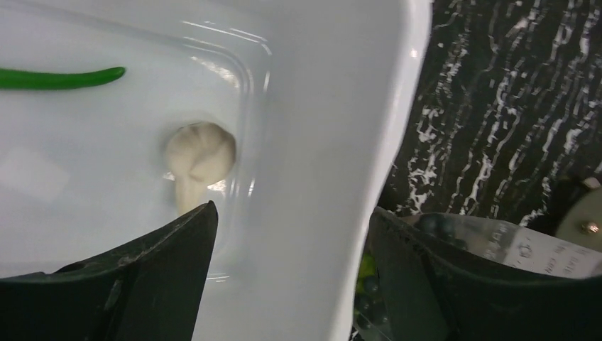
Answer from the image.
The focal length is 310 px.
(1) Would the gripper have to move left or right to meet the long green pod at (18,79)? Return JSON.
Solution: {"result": "left"}
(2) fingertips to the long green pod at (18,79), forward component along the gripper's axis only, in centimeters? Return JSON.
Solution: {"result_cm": 10.0}
